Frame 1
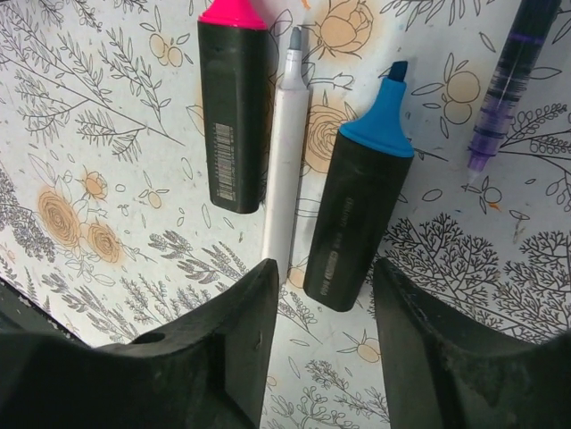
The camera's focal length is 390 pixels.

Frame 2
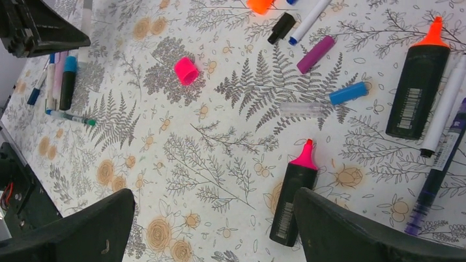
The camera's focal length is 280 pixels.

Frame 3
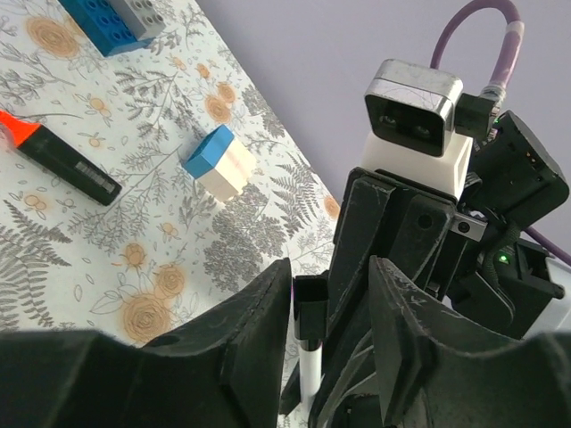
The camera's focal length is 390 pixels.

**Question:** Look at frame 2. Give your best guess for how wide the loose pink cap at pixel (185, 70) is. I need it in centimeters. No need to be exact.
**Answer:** 4 cm

